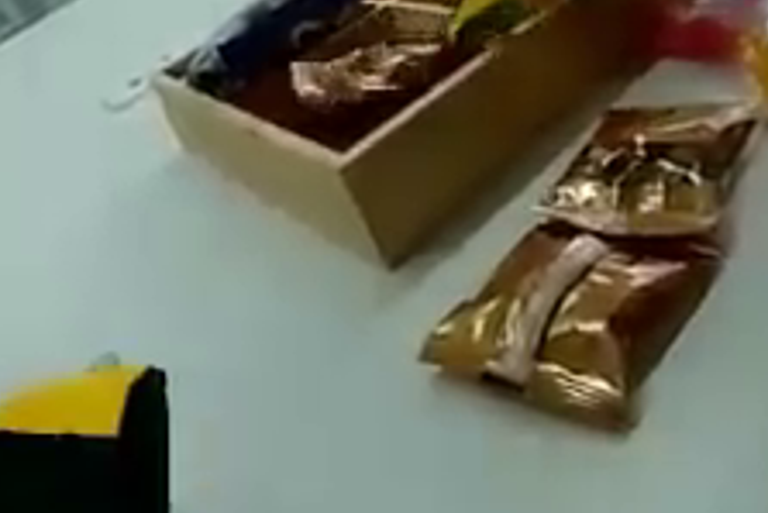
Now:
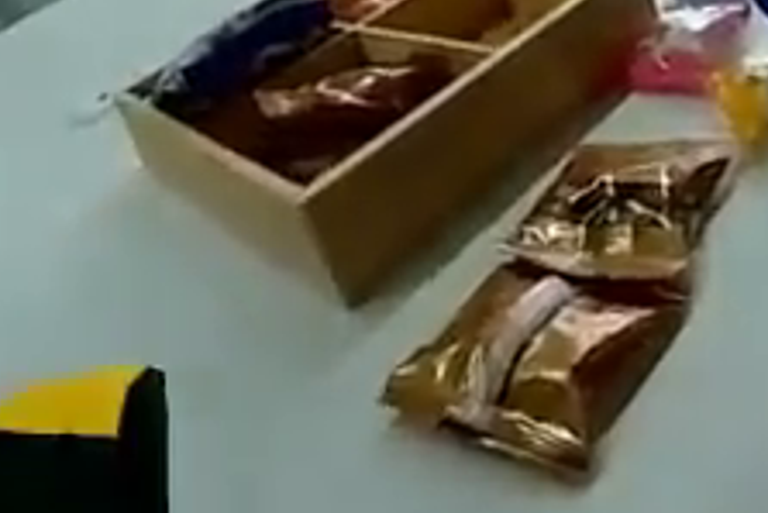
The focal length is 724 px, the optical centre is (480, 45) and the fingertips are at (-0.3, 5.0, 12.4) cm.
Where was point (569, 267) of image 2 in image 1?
[603, 226]
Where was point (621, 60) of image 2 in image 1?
[649, 27]
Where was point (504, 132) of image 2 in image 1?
[536, 98]
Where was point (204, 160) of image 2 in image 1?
[243, 134]
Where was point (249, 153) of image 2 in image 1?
[287, 124]
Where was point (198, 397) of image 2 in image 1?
[234, 368]
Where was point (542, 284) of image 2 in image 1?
[576, 242]
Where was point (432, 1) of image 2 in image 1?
out of view
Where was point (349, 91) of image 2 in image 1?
[381, 66]
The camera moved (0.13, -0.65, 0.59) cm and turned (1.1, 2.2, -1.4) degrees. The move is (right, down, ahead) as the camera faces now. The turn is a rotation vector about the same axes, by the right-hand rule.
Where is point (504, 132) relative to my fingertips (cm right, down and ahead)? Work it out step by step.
Match in image 1: (536, 98)
Lens distortion: small
With the camera's turn undone = (536, 98) rotated by (-1.1, -2.2, 1.4) degrees = (507, 113)
Parallax in y = 113 - 132 = -19 px
Pixels from centre = 113 - 45 = 68 px
Depth = (focal length * move down - pixels from centre * move ahead) / parallax = (724 * (-0.65) - 68 * 0.59) / (-19) = (-470.6 - 40.12) / (-19) = -510.72 / (-19) = 26.9 cm
Right of the camera = (x - centre x) * depth / focal length = (504 - 480) * 26.9 / 724 = 0.9 cm
Down from the camera = (y - centre y) * depth / focal length = (132 - 45) * 26.9 / 724 = 3.2 cm
From the fingertips = (right, down, depth) - fingertips = (0.9, 3.2, 26.9) - (-0.3, 5.0, 12.4) = (1.2, -1.8, 14.5) cm
Is that point where the fingertips would close? no
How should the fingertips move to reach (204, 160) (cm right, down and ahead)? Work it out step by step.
Match in image 1: (243, 134)
Lens distortion: too large to triangulate
Depth by eye ~ 27.3 cm
Right of the camera ~ -11.1 cm
Down from the camera ~ 4.6 cm
From the fingertips = (right, down, depth) - fingertips = (-11.1, 4.6, 27.3) - (-0.3, 5.0, 12.4) = (-10.8, -0.4, 14.9) cm
Is that point where the fingertips would close? no
